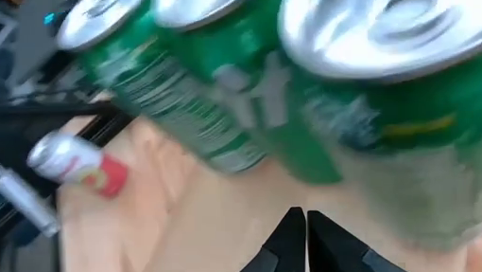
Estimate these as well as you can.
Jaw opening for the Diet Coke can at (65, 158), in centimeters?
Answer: 6.5 cm
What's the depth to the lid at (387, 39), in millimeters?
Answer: 58 mm
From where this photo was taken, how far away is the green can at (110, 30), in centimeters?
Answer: 12.1 cm
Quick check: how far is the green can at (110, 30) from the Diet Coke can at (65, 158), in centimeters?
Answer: 40.0 cm
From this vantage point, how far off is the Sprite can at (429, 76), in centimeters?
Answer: 5.3 cm
